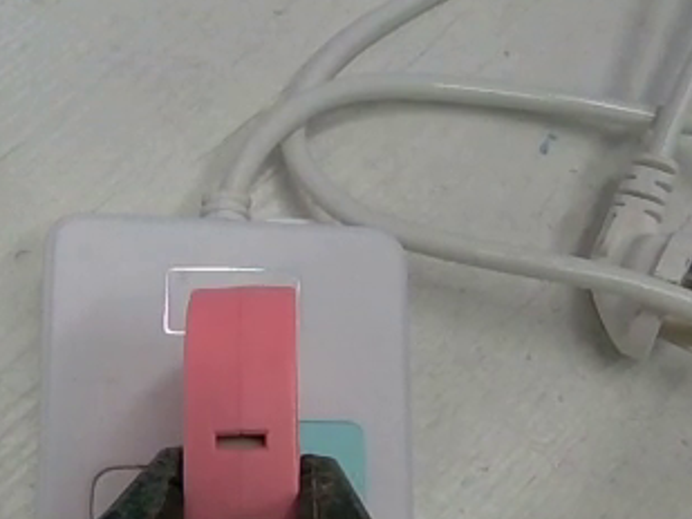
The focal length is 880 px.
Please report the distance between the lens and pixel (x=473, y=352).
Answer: 0.229 m.
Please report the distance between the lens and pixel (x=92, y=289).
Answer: 0.179 m.
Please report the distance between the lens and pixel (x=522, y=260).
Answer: 0.221 m.
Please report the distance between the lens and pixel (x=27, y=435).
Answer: 0.196 m.
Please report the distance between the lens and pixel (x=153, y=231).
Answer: 0.186 m.
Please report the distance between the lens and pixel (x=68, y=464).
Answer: 0.168 m.
